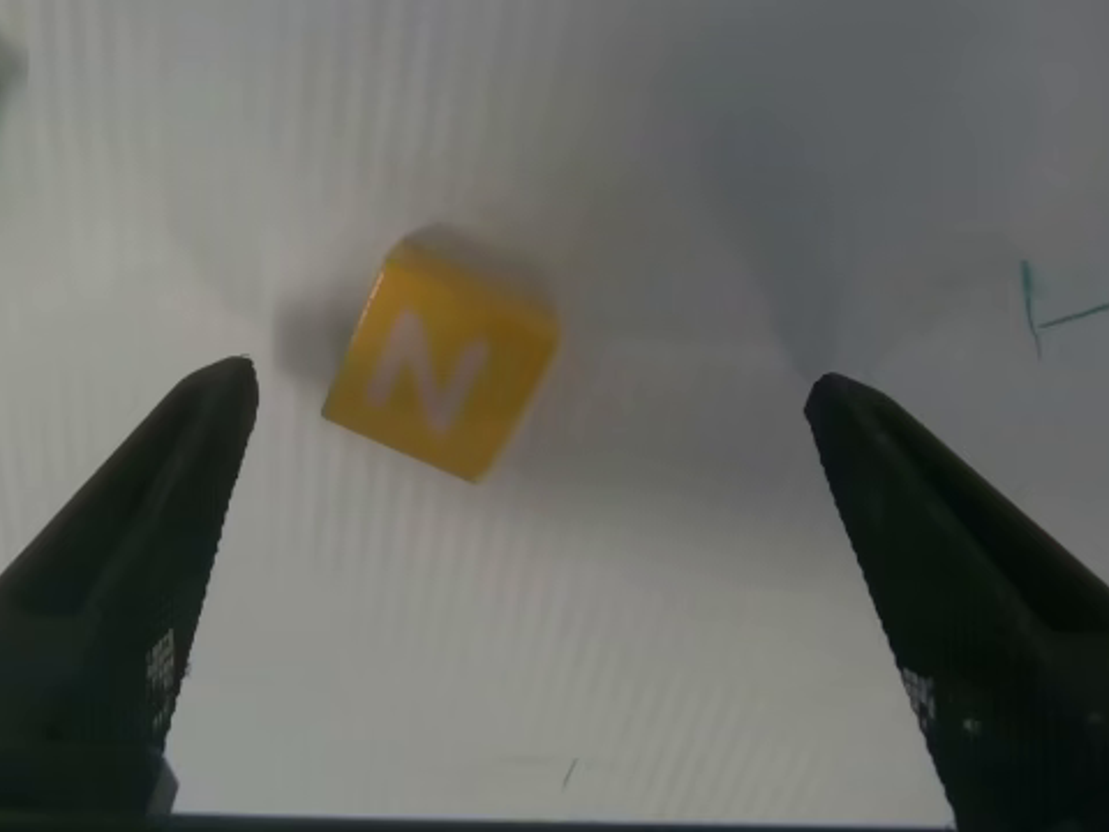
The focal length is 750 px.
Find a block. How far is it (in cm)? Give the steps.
Location: (456, 343)
Endpoints: (405, 450), (481, 279)
Apparent size = √((481 − 405)² + (450 − 279)²) = 187 px
Physical size ≈ 3.0 cm
Depth = focal length × physical size / apparent size = 750 × 3.0 / 187 = 12.0 cm
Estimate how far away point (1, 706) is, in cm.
6.6
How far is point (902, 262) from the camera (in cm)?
12.0
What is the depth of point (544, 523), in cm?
14.6
